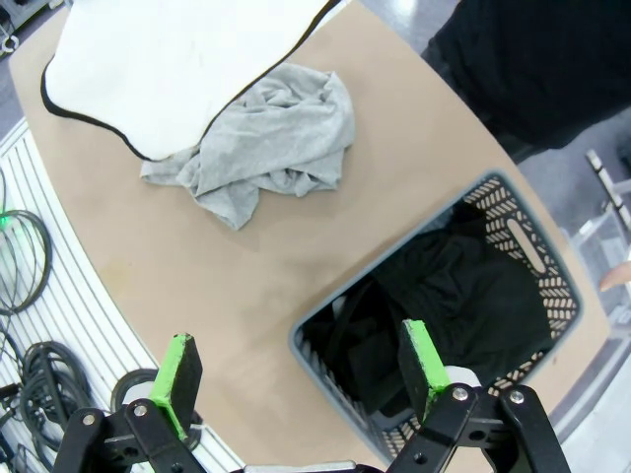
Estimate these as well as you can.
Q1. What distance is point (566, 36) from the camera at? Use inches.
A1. Depth: 14.1 inches.

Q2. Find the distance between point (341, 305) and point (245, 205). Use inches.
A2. roughly 7.0 inches

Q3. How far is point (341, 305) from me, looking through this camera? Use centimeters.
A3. About 39.8 centimeters from the camera.

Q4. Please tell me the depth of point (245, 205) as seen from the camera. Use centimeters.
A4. It's roughly 45.3 centimeters from the lens.

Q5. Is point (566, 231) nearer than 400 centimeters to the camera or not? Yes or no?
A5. yes

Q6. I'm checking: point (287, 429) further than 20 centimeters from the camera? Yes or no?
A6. yes

